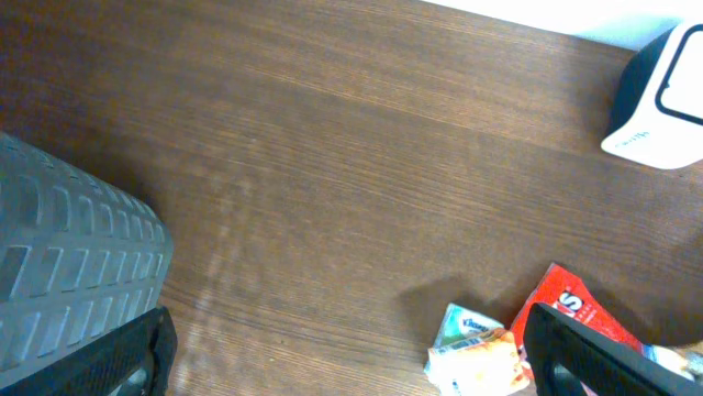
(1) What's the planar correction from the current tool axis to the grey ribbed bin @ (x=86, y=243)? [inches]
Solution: Left: 6.7in / down: 2.1in
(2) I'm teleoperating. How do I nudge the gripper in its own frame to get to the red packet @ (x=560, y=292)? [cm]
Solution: Right: 21.4cm / down: 17.5cm / forward: 21.5cm
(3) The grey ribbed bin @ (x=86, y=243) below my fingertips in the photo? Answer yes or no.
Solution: No
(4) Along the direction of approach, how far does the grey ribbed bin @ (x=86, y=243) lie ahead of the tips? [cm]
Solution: 11.8cm
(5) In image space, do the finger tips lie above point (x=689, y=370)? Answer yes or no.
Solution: Yes
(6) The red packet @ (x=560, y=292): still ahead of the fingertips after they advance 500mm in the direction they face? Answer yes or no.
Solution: No
